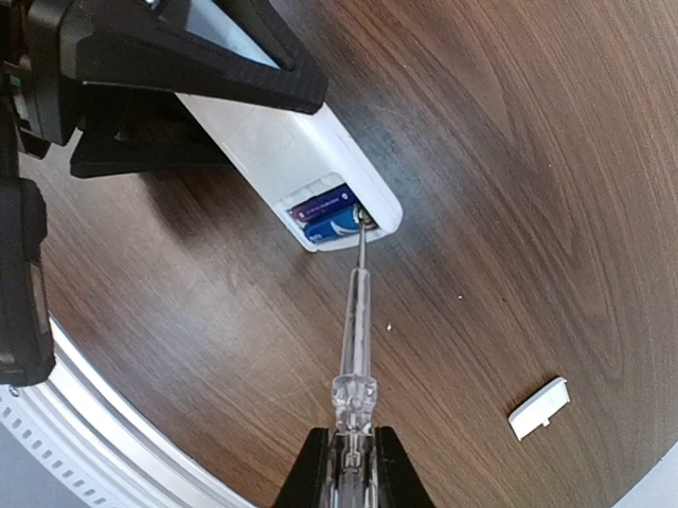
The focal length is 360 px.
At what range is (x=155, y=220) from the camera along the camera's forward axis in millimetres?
160

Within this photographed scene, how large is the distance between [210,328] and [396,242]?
10.5cm

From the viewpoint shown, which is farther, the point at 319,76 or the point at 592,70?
the point at 592,70

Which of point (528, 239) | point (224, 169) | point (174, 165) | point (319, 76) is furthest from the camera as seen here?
point (528, 239)

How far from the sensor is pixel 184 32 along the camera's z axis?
0.225ft

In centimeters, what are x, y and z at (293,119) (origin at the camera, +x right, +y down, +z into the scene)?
(-1.6, -4.3, 11.1)

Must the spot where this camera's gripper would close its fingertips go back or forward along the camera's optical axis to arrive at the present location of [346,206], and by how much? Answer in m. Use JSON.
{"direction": "forward", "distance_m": 0.040}

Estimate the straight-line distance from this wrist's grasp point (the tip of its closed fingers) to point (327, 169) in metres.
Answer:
0.088

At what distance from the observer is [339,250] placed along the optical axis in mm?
175

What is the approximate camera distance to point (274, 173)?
13.6 centimetres

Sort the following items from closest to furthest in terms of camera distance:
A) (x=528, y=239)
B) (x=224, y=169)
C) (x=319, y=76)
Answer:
(x=319, y=76), (x=224, y=169), (x=528, y=239)

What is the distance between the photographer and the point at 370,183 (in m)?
0.122

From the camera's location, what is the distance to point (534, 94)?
0.172 metres

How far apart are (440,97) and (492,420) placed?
20.6 centimetres

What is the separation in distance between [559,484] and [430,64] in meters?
0.365

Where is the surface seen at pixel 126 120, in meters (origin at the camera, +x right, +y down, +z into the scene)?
(-0.108, -0.065, 0.148)

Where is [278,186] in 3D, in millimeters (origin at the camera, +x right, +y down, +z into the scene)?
(-27, -26, 142)

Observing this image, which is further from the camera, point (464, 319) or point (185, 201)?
point (464, 319)

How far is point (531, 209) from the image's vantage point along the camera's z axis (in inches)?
7.28

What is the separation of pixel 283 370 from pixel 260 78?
147mm

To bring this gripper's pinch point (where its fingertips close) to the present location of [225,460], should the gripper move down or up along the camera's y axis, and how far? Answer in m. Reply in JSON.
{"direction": "down", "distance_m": 0.078}

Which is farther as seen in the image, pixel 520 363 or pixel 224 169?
pixel 520 363

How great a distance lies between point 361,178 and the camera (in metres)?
0.120

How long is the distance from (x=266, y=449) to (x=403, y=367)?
0.098 metres

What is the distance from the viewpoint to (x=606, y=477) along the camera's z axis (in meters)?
0.265

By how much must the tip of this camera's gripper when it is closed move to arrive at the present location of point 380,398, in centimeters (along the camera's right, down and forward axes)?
(2.0, 3.1, 10.4)
